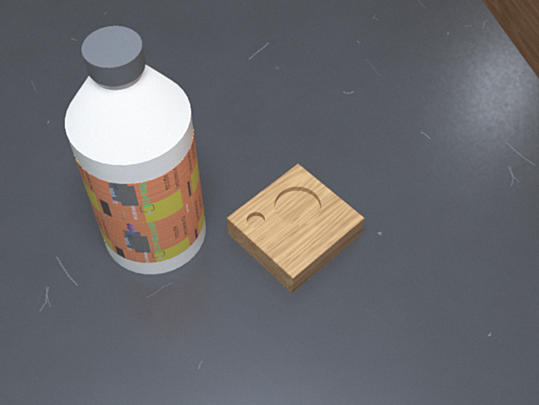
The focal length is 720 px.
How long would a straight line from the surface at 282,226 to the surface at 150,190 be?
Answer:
~4 inches
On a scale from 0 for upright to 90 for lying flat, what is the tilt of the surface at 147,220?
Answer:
~0 deg
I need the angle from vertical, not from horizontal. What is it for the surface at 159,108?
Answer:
~33 deg
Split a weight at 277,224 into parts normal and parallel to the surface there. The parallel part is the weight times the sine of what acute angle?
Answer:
~0 deg
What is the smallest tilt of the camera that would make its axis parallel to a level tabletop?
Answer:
~55 deg
